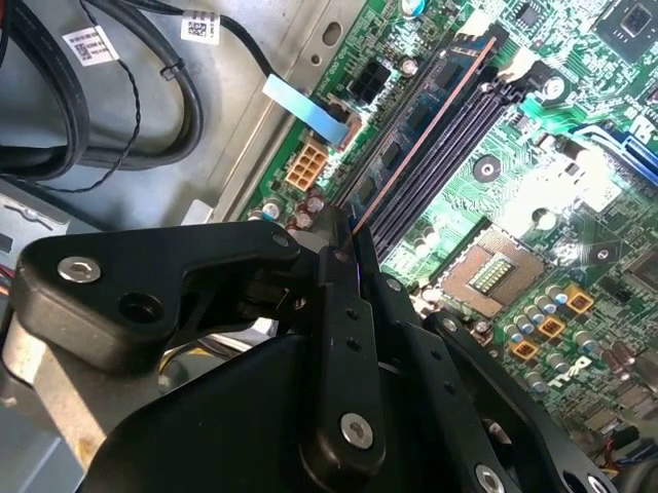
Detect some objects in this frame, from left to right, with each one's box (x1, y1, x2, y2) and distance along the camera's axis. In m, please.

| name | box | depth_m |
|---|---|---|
| thick black cable | [0, 0, 204, 180] | 0.137 |
| green motherboard | [243, 0, 658, 435] | 0.191 |

